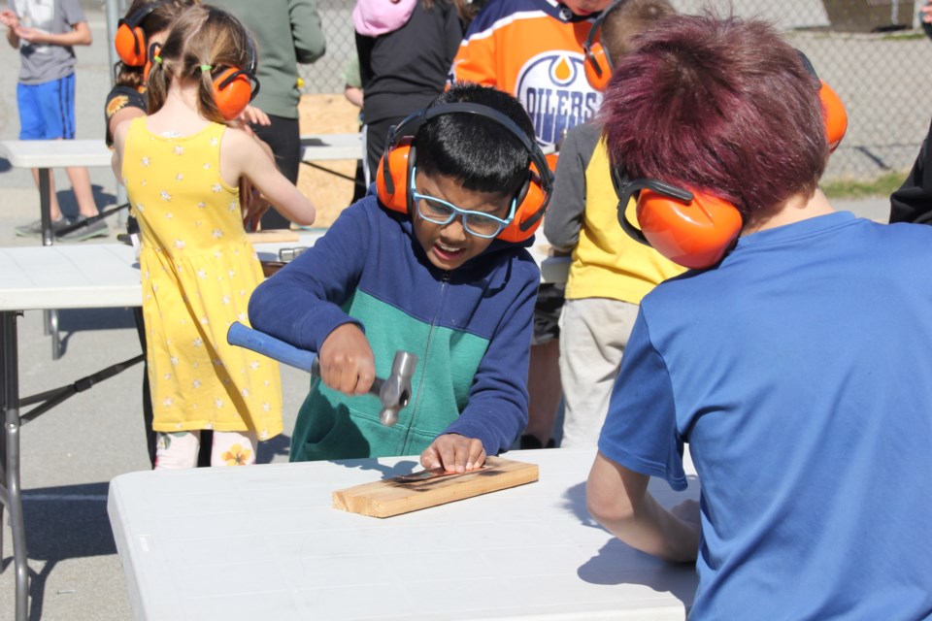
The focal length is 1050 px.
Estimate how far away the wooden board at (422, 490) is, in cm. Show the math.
Endpoints: (339, 508), (537, 464)
True size ≈ 36.9 cm
Apparent size = √((537 - 339)² + (508 - 464)²) = 203 px
Depth = focal length · true size / apparent size = 1050 · 36.9 / 203 = 190.9 cm
